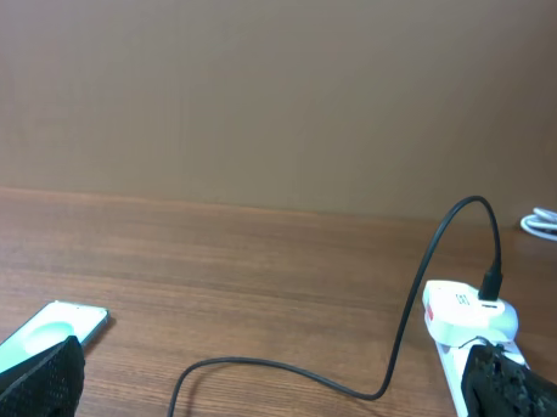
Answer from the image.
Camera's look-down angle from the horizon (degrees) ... 24
